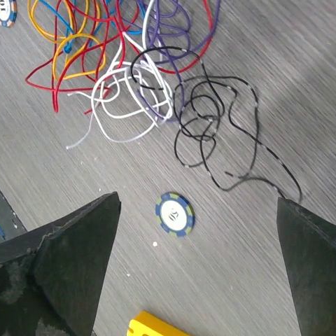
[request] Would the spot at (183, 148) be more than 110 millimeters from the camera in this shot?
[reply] yes
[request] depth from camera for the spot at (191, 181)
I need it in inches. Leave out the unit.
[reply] 9.7
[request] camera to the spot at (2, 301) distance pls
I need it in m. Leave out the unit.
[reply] 0.068
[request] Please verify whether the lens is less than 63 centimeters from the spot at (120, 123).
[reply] yes
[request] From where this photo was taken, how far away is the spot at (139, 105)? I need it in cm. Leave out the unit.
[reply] 25.7
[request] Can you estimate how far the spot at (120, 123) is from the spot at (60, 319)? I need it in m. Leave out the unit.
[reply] 0.203
